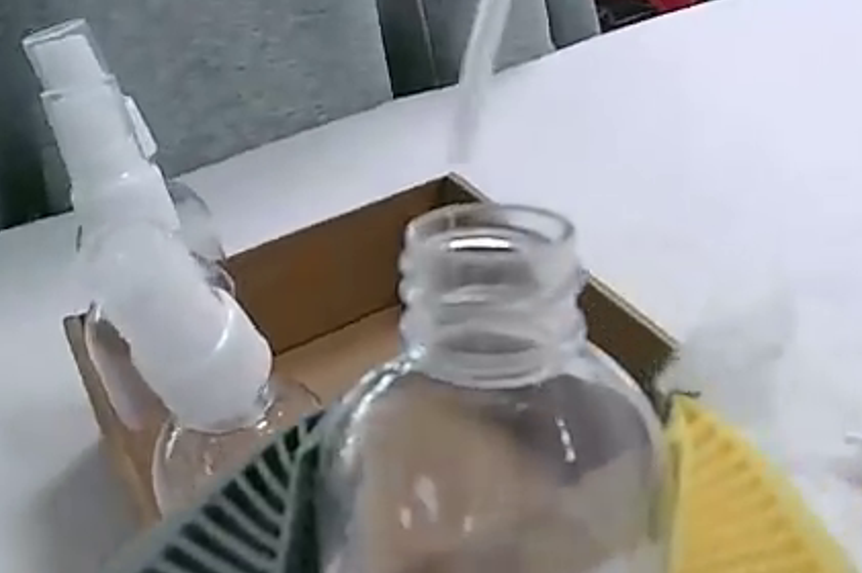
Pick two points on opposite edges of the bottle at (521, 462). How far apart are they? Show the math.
Physical size ~ 4.0 cm
Edges: (322, 462), (666, 462)
Size in pixels = 666 - 322 = 344 px
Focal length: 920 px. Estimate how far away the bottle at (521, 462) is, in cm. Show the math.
Distance = focal length * physical size / size in pixels = 920 * 4.0 / 344 = 10.7 cm
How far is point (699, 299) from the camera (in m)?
0.38
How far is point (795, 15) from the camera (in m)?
0.61
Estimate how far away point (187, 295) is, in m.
0.18
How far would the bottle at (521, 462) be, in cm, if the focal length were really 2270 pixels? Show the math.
Distance = focal length * physical size / size in pixels = 2270 * 4.0 / 344 = 26.4 cm
